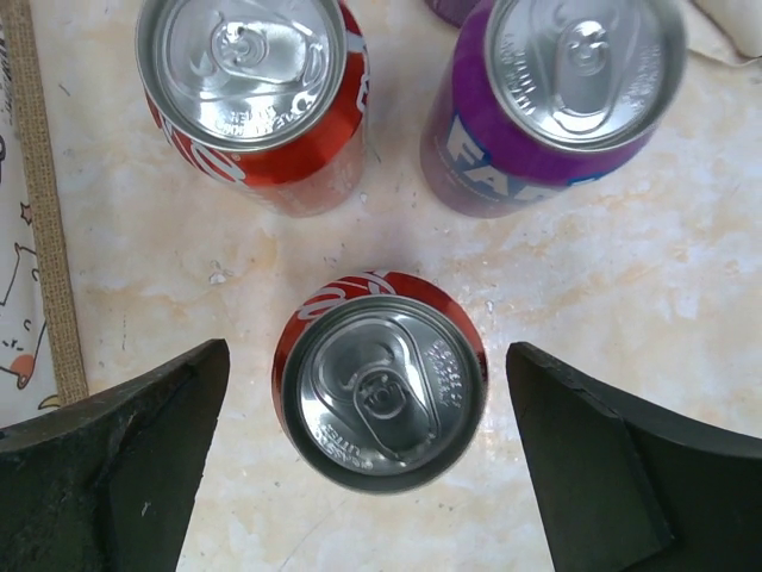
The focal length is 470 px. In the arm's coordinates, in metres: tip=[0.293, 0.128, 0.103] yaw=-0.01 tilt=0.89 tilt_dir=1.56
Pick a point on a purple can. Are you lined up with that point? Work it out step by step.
Purple can: pixel (560, 101)
Going straight down, the gripper lands at: (369, 353)
Offset right in the picture ≈ 0.049 m
Offset up in the picture ≈ 0.069 m
Picture right, in the arm's axes = (cos(yaw), sin(yaw)) = (cos(-0.01), sin(-0.01)) = (1.000, -0.010)
Picture up, in the arm's axes = (-sin(yaw), cos(yaw)) = (0.010, 1.000)
Move = offset right × picture right + offset up × picture up = 0.049 × (1.000, -0.010) + 0.069 × (0.010, 1.000) = (0.050, 0.069) m
Target = tip + move = (0.293, 0.128) + (0.050, 0.069) = (0.343, 0.197) m
Distance to move = √(0.050² + 0.069²) = 0.085 m
Lined up (within 0.02 m)? 0.085 ≥ 0.02, so no
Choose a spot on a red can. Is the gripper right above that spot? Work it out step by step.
Red can: pixel (381, 380)
Going straight down, the gripper lands at: (369, 353)
Offset right in the picture ≈ 0.003 m
Offset up in the picture ≈ -0.004 m
Picture right, in the arm's axes = (cos(yaw), sin(yaw)) = (cos(-0.01), sin(-0.01)) = (1.000, -0.010)
Picture up, in the arm's axes = (-sin(yaw), cos(yaw)) = (0.010, 1.000)
Move = offset right × picture right + offset up × picture up = 0.003 × (1.000, -0.010) + (-0.004) × (0.010, 1.000) = (0.003, -0.004) m
Target = tip + move = (0.293, 0.128) + (0.003, -0.004) = (0.296, 0.124) m
Distance to move = √(0.003² + (-0.004)²) = 0.005 m
Lined up (within 0.02 m)? 0.005 < 0.02, so yes
